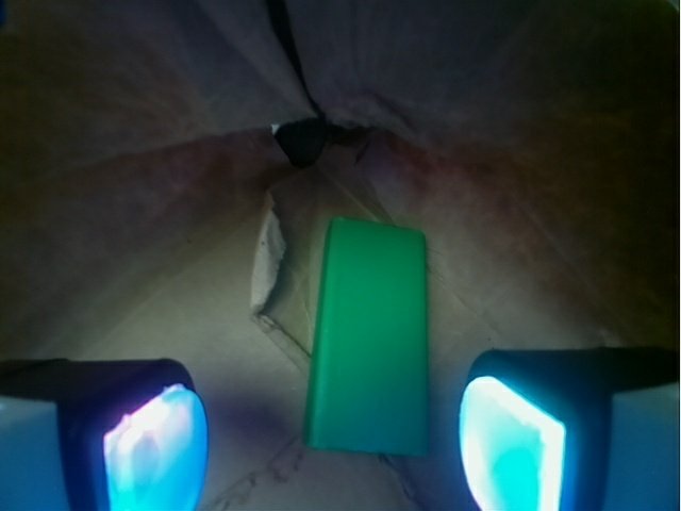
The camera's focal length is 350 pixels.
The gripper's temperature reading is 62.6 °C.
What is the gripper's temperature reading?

62.6 °C

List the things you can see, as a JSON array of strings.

["green block", "left gripper finger", "right gripper finger", "torn flap", "creased brownish surface"]

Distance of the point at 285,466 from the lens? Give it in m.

The depth is 0.097 meters.

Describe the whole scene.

The camera looks down into a dim space with brownish, creased, paper-like or cardboard-like surfaces. A green block lies in the middle, and a torn flap sticks up beside it. Two dark gripper fingers with bright bluish glowing faces come in from the lower left and lower right.

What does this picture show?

A green rectangular block lies on a creased, brownish surface between the two fingers of a gripper.

